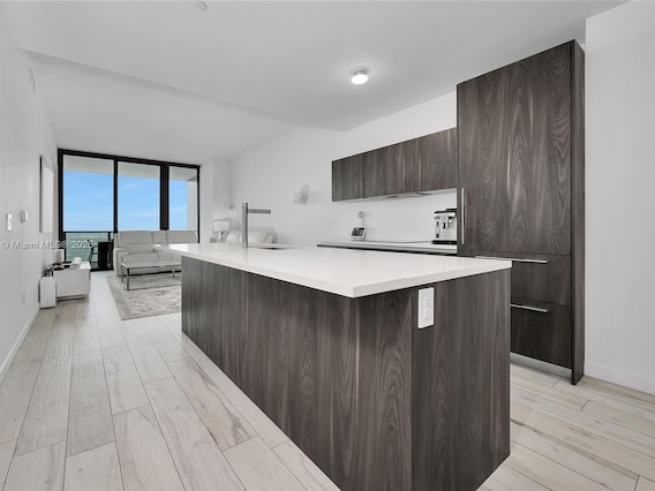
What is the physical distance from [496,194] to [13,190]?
367cm

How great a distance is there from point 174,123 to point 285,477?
529cm

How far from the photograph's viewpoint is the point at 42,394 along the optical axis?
1881mm

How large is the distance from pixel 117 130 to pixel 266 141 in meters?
2.61

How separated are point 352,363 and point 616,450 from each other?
4.44 ft

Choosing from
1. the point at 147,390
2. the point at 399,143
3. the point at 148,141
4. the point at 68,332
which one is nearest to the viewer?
the point at 147,390

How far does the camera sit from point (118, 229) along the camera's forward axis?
7.52m

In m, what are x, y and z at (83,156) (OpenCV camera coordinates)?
(-5.36, -1.96, 7.01)

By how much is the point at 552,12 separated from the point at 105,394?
3.69 metres

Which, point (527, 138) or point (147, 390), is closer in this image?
point (147, 390)

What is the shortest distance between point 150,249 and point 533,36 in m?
7.04

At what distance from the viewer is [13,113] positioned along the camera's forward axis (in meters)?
2.46

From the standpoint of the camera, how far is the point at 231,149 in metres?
7.01

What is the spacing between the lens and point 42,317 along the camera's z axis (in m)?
3.48

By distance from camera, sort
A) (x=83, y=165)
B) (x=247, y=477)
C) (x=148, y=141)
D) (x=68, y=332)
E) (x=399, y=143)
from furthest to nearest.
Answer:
1. (x=83, y=165)
2. (x=148, y=141)
3. (x=399, y=143)
4. (x=68, y=332)
5. (x=247, y=477)

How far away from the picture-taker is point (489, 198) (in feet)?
8.37

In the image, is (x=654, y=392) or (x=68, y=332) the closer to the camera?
(x=654, y=392)

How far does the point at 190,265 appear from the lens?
2857 millimetres

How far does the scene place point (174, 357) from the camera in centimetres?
247

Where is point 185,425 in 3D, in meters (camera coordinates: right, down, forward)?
(-0.71, 0.90, 1.61)

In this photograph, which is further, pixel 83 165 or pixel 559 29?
pixel 83 165

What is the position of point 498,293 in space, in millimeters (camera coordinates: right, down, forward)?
(691, 194, 1368)

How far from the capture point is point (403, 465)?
3.42ft
